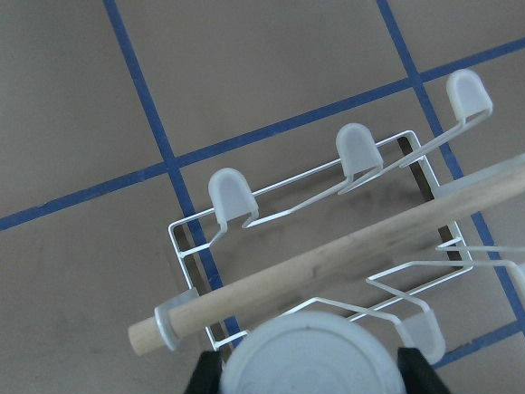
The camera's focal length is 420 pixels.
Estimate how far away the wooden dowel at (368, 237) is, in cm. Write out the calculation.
Real span ≈ 1.3 cm
Endpoints: (364, 228), (375, 254)
Span in pixels = √((375 − 364)² + (254 − 228)²) = 28 px
Depth = focal length × real span ÷ span in pixels = 420 × 1.3 ÷ 28 = 19.5 cm
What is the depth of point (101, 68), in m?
0.368
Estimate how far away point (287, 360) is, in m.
0.133
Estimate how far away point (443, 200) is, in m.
0.194
